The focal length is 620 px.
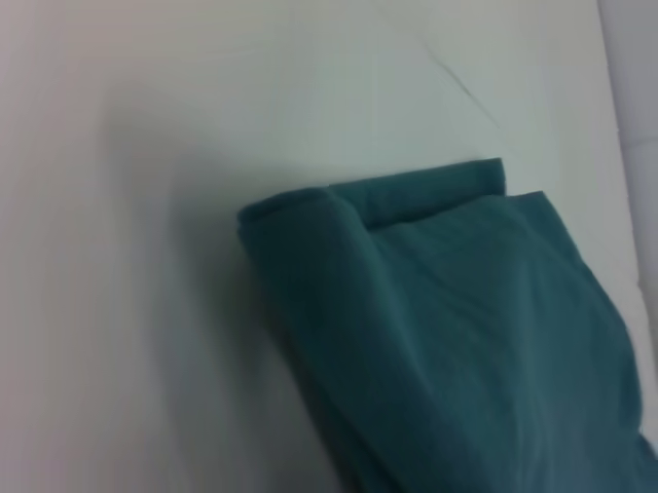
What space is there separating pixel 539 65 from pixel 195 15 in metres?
0.435

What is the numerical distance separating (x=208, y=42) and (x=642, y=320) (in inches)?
24.80

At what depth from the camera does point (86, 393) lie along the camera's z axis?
150 mm

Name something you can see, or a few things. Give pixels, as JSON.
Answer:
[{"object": "folded blue shirt", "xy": [463, 329]}]

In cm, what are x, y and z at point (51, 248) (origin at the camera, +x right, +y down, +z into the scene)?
(-6.5, -0.1, 15.1)

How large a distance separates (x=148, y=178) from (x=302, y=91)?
0.312 feet

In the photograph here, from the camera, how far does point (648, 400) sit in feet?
2.073

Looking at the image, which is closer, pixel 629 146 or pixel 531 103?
pixel 531 103

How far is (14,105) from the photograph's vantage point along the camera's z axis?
0.498 feet

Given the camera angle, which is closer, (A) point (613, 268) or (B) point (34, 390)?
(B) point (34, 390)

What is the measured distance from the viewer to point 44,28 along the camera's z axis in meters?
0.163

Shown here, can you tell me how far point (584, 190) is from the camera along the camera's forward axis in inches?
23.81

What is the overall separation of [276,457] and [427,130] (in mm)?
208

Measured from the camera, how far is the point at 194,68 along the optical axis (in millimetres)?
205

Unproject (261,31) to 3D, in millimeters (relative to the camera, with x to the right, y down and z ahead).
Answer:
(-23, -84, 240)

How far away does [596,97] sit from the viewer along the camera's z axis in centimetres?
75.2

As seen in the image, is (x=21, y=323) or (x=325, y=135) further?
(x=325, y=135)

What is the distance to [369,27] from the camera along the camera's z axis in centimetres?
31.3
